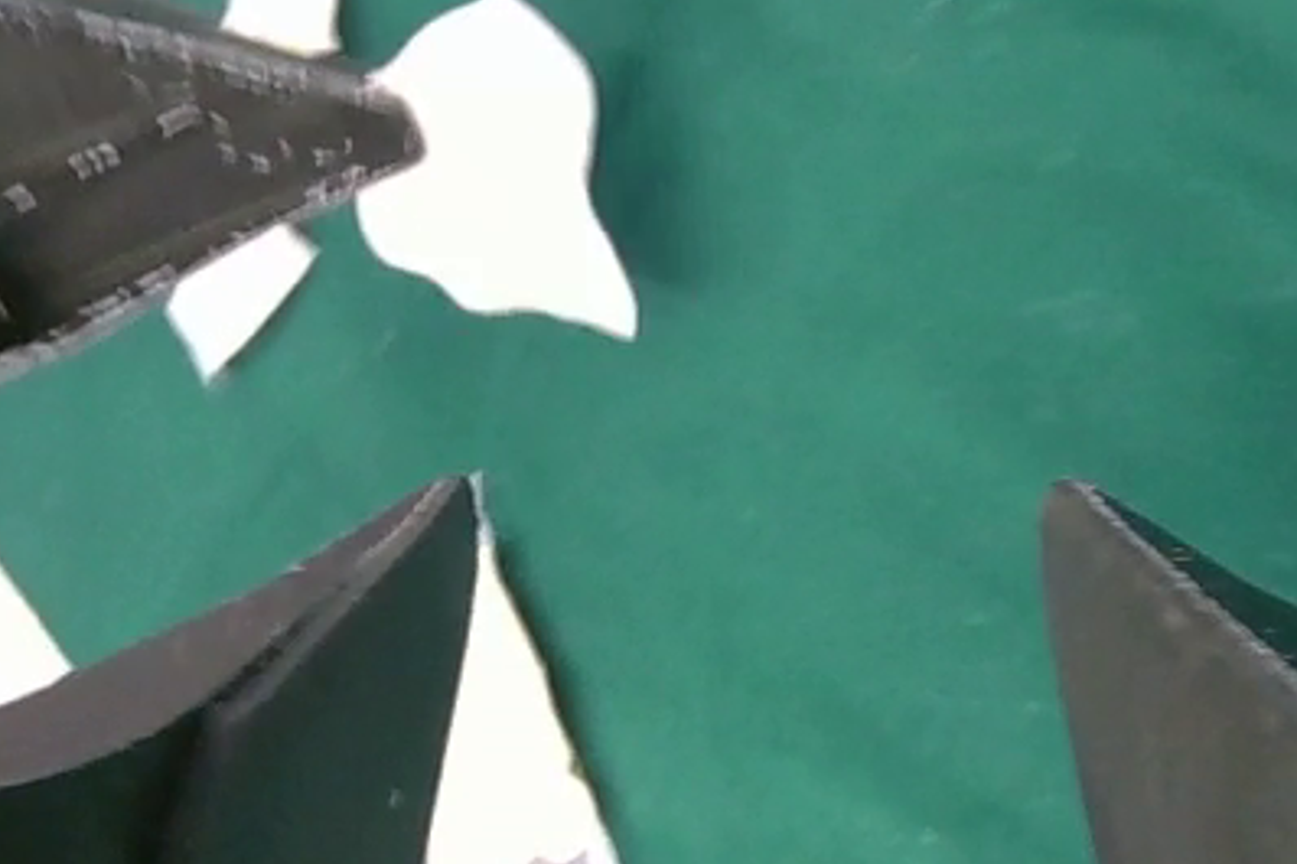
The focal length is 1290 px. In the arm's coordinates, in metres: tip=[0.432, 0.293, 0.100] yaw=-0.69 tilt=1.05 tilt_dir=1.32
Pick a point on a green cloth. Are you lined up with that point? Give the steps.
Green cloth: pixel (1174, 11)
Going straight down, the gripper lands at: (1044, 475)
Gap right in the picture ≈ 0.024 m
Gap up in the picture ≈ 0.073 m
Picture right, in the arm's axes = (cos(yaw), sin(yaw)) = (cos(-0.69), sin(-0.69)) = (0.771, -0.637)
Picture up, in the arm's axes = (-sin(yaw), cos(yaw)) = (0.637, 0.771)
Move = gap right × picture right + gap up × picture up = 0.024 × (0.771, -0.637) + 0.073 × (0.637, 0.771) = (0.065, 0.041) m
Target = tip + move = (0.432, 0.293) + (0.065, 0.041) = (0.497, 0.334) m
Distance to move = √(0.065² + 0.041²) = 0.077 m
Lined up (within 0.02 m)? 0.077 ≥ 0.02, so no
